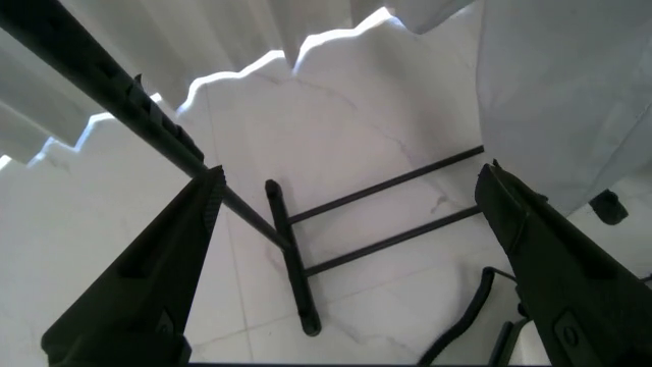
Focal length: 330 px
Operator: From the camera's point of view, which is nearer: the spot at (x=435, y=224) or the spot at (x=209, y=145)? Answer in a sentence.
Robot: From the camera's viewpoint, the closer of the spot at (x=435, y=224) and the spot at (x=209, y=145) is the spot at (x=435, y=224).
Operator: Please report the distance between the lens and the spot at (x=392, y=99). Answer in a sentence.
Robot: The picture puts the spot at (x=392, y=99) at a depth of 98.0 centimeters.
Operator: Depth-wise, which is further back, the spot at (x=15, y=242) or the spot at (x=424, y=201)? Answer in a sentence.
Robot: Checking the spot at (x=15, y=242) against the spot at (x=424, y=201), the farther from the camera turns out to be the spot at (x=15, y=242).
Operator: Looking at this photo, what's the depth of the spot at (x=288, y=33)? Answer in a sentence.
Robot: The camera's distance to the spot at (x=288, y=33) comes out to 104.2 centimeters.
Operator: Is the spot at (x=276, y=47) in excess of 51 centimeters from the lens?
Robot: Yes
Operator: How far is the spot at (x=276, y=47) located from the spot at (x=392, y=99)? Answer in a sentence.
Robot: Measured in 3D, the distance from the spot at (x=276, y=47) to the spot at (x=392, y=99) is 42.3 centimeters.
Operator: How far is the spot at (x=435, y=224) to the spot at (x=424, y=201)? Answer in a sentence.
Robot: The 3D distance between the spot at (x=435, y=224) and the spot at (x=424, y=201) comes to 6.5 centimeters.
